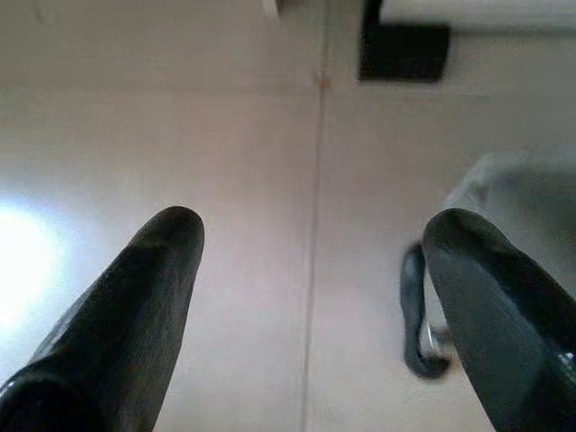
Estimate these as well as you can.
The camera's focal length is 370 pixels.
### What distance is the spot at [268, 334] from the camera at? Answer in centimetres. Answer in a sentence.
Measured from the camera, the spot at [268, 334] is 55 centimetres away.

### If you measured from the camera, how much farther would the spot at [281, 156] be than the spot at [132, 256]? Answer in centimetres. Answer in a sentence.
The depth of the spot at [281, 156] minus the depth of the spot at [132, 256] comes out to 47 centimetres.

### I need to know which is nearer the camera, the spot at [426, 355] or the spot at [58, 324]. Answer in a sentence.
Between the spot at [426, 355] and the spot at [58, 324], the one that comes first in depth is the spot at [58, 324].

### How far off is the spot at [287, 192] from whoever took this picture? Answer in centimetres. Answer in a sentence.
From where the picture was taken, the spot at [287, 192] is about 54 centimetres away.

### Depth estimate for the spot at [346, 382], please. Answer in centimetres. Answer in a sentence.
Along the camera's viewing axis, the spot at [346, 382] is 54 centimetres out.

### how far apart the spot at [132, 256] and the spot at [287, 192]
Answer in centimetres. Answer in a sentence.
Between the spot at [132, 256] and the spot at [287, 192], the distance is 48 centimetres.

